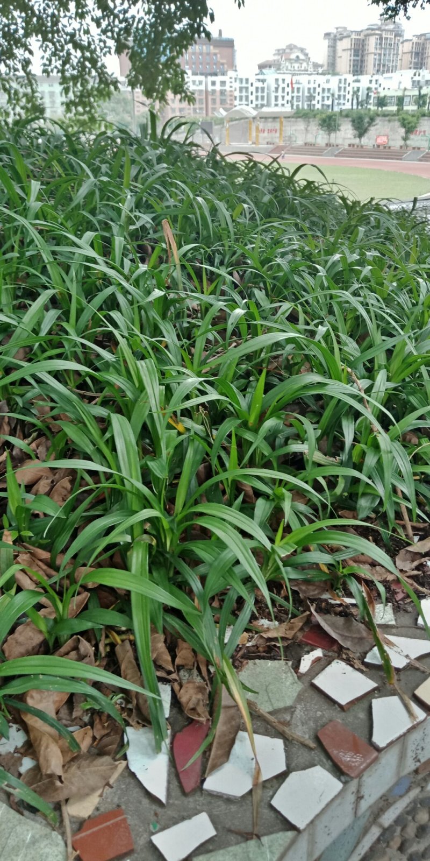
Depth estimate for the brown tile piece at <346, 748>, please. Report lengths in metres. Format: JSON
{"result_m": 1.14}
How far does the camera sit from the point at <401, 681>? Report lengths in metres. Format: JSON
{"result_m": 1.26}
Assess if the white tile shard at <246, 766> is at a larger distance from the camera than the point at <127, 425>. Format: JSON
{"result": false}
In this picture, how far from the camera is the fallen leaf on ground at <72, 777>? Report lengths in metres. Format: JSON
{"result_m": 1.07}
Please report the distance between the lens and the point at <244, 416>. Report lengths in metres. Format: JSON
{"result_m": 1.49}
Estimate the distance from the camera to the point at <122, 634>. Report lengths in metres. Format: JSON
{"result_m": 1.26}
